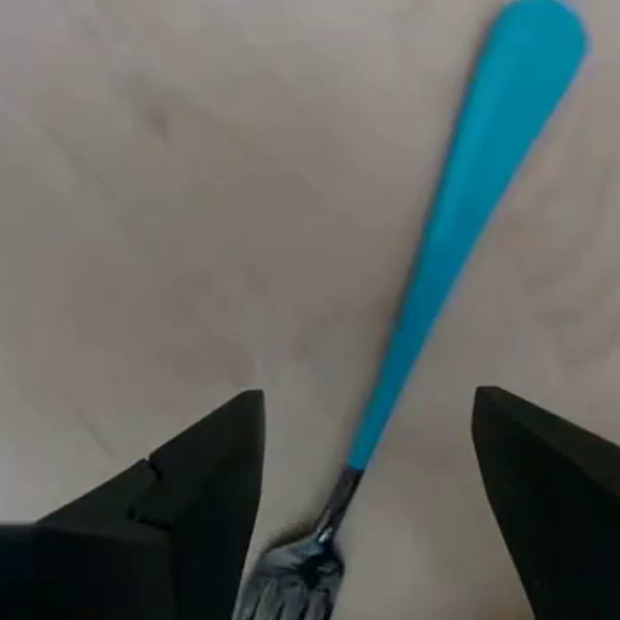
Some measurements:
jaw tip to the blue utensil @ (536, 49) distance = 3.0in.
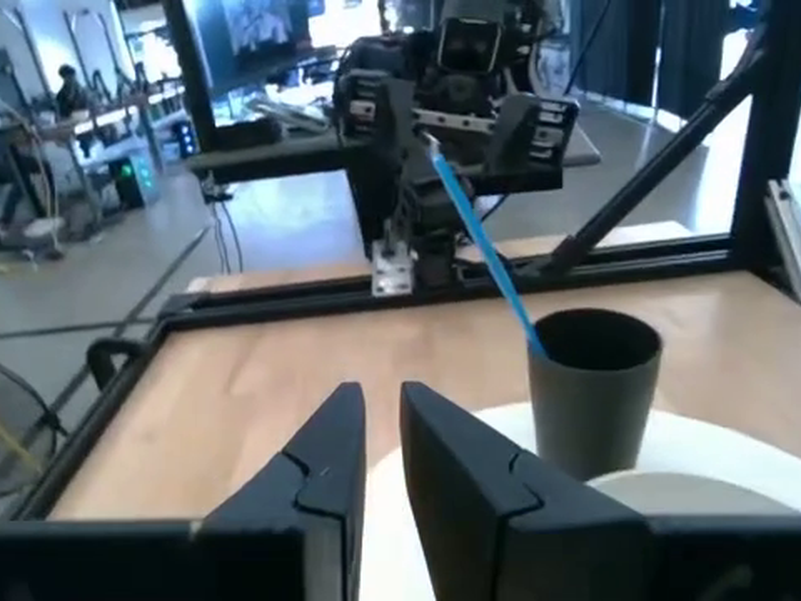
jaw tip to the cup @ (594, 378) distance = 9.4in.
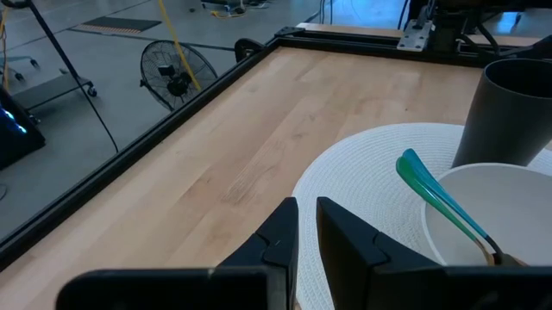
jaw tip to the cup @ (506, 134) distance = 9.6in.
